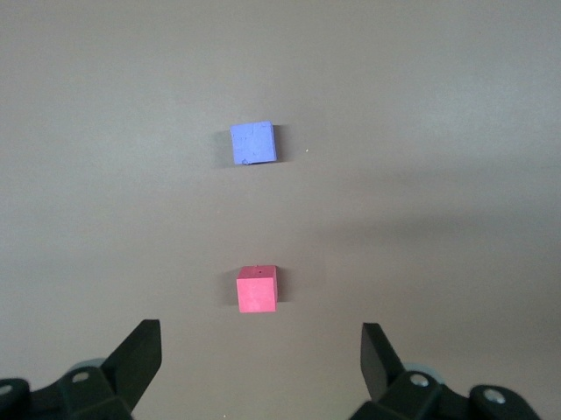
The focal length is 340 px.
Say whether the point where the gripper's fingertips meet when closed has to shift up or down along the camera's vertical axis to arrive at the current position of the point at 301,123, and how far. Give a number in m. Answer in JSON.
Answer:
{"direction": "up", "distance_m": 0.210}

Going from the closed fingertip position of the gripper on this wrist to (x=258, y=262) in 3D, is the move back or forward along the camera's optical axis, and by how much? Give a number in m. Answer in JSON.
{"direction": "forward", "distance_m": 0.438}

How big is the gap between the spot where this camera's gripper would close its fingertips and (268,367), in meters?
0.527

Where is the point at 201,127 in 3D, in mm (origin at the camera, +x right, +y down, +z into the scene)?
(-136, -144, 563)

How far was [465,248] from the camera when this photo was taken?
584mm

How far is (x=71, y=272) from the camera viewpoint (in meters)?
0.616

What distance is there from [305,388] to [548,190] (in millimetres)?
552

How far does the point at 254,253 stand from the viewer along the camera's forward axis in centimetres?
59.9

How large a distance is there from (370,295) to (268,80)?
40.6 cm

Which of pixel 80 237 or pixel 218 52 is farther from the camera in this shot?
pixel 80 237

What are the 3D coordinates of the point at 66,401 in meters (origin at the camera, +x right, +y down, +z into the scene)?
(-0.063, 0.054, 0.097)

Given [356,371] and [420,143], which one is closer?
[420,143]

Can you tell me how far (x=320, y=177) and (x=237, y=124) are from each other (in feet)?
0.535

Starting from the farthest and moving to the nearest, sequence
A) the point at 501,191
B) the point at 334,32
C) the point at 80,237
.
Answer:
1. the point at 80,237
2. the point at 501,191
3. the point at 334,32

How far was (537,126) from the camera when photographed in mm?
544

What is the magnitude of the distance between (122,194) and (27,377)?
0.420 metres

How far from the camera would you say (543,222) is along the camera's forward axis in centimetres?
57.1

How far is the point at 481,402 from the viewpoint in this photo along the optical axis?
94 millimetres

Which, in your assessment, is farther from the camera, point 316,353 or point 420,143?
point 316,353

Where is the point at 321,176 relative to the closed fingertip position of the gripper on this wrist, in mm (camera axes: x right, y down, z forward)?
(74, -125, 407)

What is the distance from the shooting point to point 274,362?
636 millimetres

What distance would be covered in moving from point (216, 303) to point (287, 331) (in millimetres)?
138

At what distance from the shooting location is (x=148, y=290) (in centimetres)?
61.8

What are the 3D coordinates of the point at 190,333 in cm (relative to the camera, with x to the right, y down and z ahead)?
(-17.3, 22.4, 63.1)

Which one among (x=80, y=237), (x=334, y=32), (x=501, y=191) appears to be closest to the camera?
(x=334, y=32)

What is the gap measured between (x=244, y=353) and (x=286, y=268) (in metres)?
0.187

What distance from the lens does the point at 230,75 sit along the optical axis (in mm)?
547
